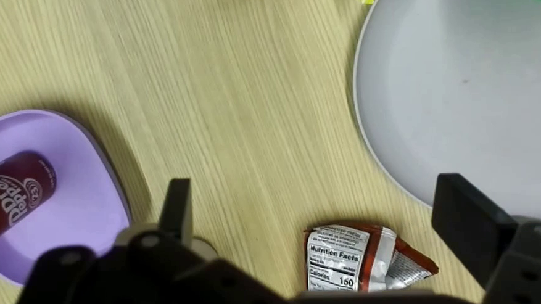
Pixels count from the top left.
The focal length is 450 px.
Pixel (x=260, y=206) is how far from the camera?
~43.3 cm

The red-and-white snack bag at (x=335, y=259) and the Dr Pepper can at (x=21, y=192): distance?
~28.5 cm

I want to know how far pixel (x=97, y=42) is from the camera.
~39.6 cm

